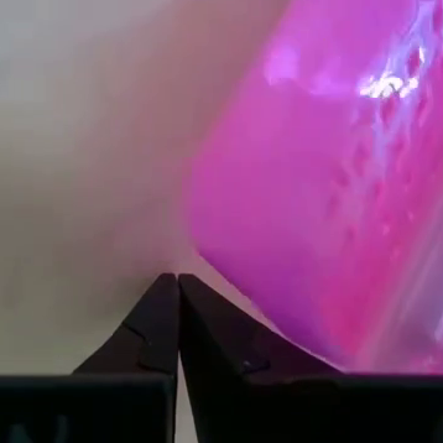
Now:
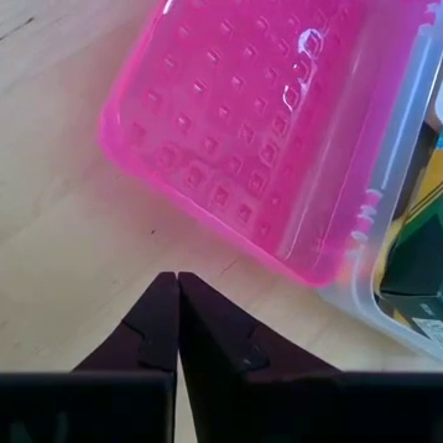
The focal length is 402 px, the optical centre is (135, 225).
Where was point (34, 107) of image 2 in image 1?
[28, 126]
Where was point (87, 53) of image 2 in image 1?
[129, 47]
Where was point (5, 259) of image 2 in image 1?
out of view
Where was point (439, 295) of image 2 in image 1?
out of view
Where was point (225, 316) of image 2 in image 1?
on the gripper
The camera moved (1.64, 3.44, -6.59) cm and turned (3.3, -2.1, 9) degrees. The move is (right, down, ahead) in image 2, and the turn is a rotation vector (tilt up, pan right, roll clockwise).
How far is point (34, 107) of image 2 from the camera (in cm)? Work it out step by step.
In image 1: (28, 126)
Lens distortion: small
Corrected for the turn = (28, 126) rotated by (-3.3, 2.1, -9) degrees = (33, 167)
Shift in y = 167 − 107 = 60 px
Pixels from centre = 167 − 225 = -58 px
Depth = (focal length × move down − pixels from centre × move ahead) / shift = (402 × 3.44 − (-58) × (-6.59)) / 60 = (1382.88 − 382.22) / 60 = 1000.66 / 60 = 16.7 cm
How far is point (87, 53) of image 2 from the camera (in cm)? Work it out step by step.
In image 1: (129, 47)
Lens distortion: small
Corrected for the turn = (129, 47) rotated by (-3.3, 2.1, -9) degrees = (118, 76)
Shift in x = 118 − 87 = 31 px
Pixels from centre = 118 − 135 = -17 px
Depth = (focal length × move right − pixels from centre × move ahead) / shift = (402 × 1.64 − (-17) × (-6.59)) / 31 = (659.28 − 112.03) / 31 = 547.25 / 31 = 17.7 cm
